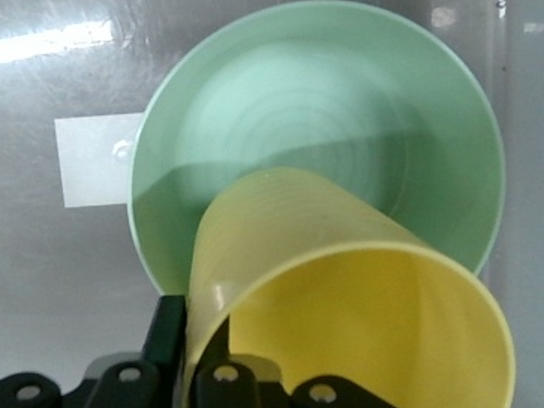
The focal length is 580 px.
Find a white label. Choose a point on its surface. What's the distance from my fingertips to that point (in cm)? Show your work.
Where the fingertips would meet: at (191, 353), depth ≈ 16.4 cm
White label: at (96, 161), depth ≈ 23.1 cm
Ahead = object depth - fingertip depth = 23.1 - 16.4 = 6.7 cm
Right of the fingertips ≈ -4.2 cm
Down from the fingertips ≈ -5.1 cm
Total distance = sqrt(ahead^2 + right^2 + down^2) = sqrt(6.7^2 + (-4.2)^2 + (-5.1)^2) = 9.4 cm
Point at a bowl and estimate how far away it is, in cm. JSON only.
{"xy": [327, 113], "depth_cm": 23.0}
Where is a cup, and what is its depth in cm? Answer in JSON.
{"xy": [358, 324], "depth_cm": 19.7}
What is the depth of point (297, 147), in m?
0.232
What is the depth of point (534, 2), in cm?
20.9
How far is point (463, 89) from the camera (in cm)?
19.2
